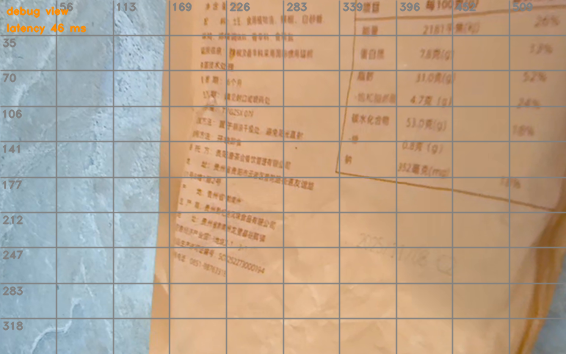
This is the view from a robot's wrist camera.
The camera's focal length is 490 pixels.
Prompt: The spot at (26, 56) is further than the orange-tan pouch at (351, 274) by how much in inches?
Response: 5.8

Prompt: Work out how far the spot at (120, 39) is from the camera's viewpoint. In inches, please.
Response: 9.8

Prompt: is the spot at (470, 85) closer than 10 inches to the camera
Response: Yes

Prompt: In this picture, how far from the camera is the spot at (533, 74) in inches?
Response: 4.6

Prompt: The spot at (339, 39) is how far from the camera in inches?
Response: 6.3

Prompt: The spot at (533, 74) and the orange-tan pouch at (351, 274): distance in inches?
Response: 2.7

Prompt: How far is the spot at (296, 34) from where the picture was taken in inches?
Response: 6.7

